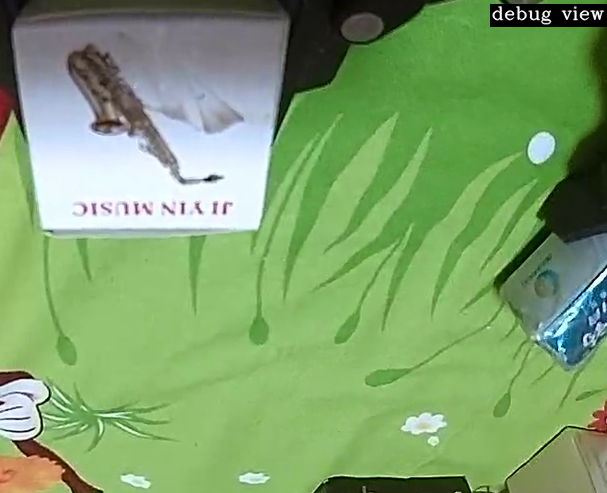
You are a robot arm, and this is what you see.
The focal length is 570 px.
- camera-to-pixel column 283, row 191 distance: 0.145 meters
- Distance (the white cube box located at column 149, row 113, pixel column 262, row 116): 0.018 meters
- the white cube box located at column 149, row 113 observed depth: 0.082 meters
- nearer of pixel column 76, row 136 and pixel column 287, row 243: pixel column 76, row 136
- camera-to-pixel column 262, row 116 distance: 0.087 meters
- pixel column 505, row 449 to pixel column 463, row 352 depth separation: 0.057 meters
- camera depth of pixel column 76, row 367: 0.168 meters
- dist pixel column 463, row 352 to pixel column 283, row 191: 0.099 meters
